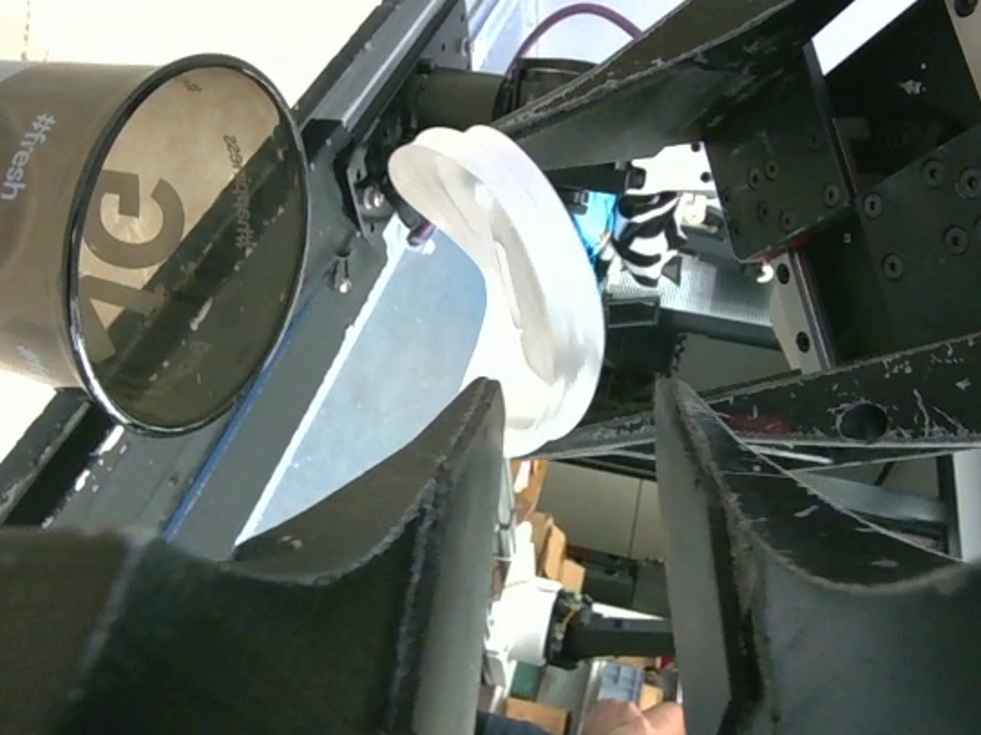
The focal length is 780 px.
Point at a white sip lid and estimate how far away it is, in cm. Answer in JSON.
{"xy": [466, 174], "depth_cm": 14.3}
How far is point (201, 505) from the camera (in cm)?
35.3
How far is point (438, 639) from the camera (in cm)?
8.3
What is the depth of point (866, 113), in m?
0.192
